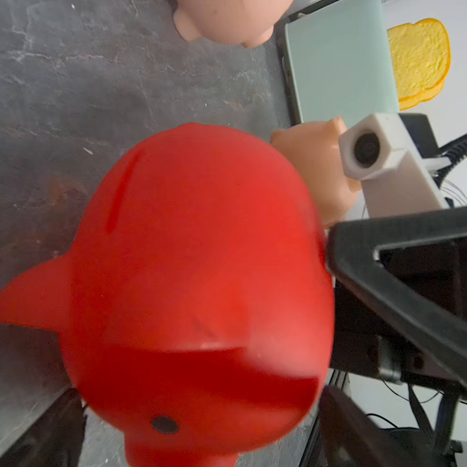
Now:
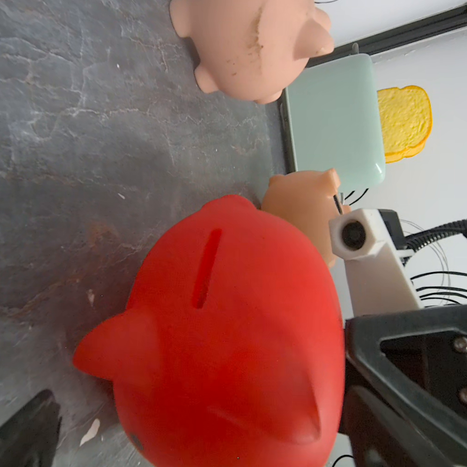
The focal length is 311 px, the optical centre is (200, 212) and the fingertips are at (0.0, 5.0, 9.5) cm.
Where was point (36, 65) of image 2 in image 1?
out of view
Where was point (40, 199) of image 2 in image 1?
out of view
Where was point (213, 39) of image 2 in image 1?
out of view
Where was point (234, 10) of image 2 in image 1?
out of view
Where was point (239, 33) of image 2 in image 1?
out of view
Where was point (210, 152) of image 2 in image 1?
[197, 106]
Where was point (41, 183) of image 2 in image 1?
out of view
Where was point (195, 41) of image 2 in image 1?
out of view
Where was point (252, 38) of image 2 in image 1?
out of view
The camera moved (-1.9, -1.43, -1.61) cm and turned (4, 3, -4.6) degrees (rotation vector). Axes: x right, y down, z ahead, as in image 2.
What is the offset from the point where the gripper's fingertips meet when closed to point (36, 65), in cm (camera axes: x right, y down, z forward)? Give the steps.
Same point in image 1: out of view, so can't triangulate
Depth ≈ 13.1 cm
Right of the camera ≈ -6.9 cm
Down from the camera ≈ -5.8 cm
From the fingertips = (right, down, depth) - fingertips = (-6.9, -5.8, 13.1) - (0.0, 5.0, 9.5) = (-6.9, -10.8, 3.6) cm
Is that point where the fingertips would close? no
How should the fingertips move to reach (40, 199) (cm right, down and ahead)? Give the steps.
Same point in image 1: out of view, so can't triangulate
Depth ≈ 12.7 cm
Right of the camera = (x - centre x) × depth / focal length = (40 - 200) × 12.7 / 311 = -6.5 cm
Down from the camera = (y - centre y) × depth / focal length = (199 - 212) × 12.7 / 311 = -0.5 cm
From the fingertips = (right, down, depth) - fingertips = (-6.5, -0.5, 12.7) - (0.0, 5.0, 9.5) = (-6.5, -5.5, 3.2) cm
Is that point where the fingertips would close? no
